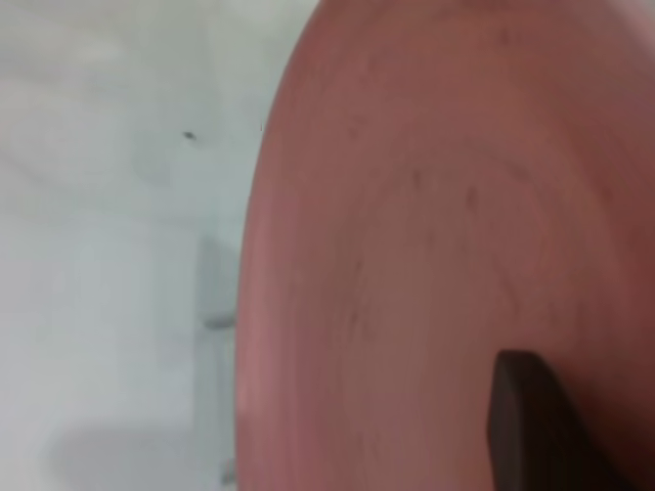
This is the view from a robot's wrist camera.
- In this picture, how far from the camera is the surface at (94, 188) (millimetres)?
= 367
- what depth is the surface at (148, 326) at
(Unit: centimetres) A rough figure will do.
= 36
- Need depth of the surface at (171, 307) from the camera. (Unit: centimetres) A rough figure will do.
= 37
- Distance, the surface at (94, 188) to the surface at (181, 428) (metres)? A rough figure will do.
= 0.15
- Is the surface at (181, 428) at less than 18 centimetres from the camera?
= no
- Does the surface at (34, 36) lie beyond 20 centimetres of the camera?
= yes
